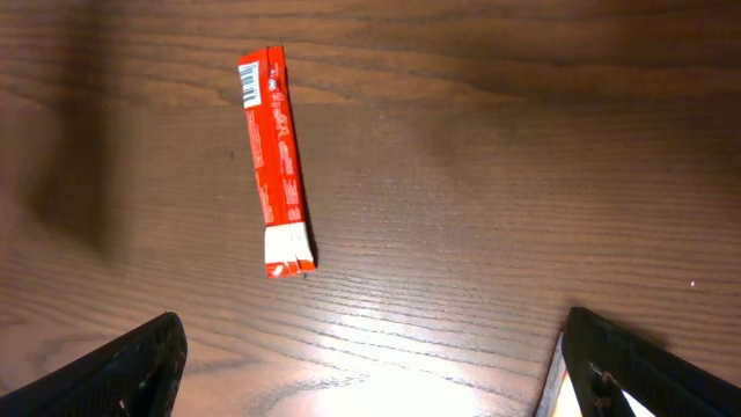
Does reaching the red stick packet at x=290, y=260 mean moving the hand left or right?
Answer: left
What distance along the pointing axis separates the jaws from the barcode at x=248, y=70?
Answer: 204 millimetres from the fingertips.
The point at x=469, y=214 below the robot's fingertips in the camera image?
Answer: No.
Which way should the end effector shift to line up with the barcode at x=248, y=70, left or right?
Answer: My answer: left.
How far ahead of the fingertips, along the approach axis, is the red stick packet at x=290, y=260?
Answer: The red stick packet at x=290, y=260 is 143 millimetres ahead.
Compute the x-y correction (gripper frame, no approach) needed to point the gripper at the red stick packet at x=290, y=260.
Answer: Move the gripper 53 millimetres left and 67 millimetres down.
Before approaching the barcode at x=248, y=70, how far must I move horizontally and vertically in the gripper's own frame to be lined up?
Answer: The alignment correction needed for the barcode at x=248, y=70 in the gripper's frame is 84 millimetres left and 49 millimetres up.
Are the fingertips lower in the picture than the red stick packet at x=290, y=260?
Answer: Yes.
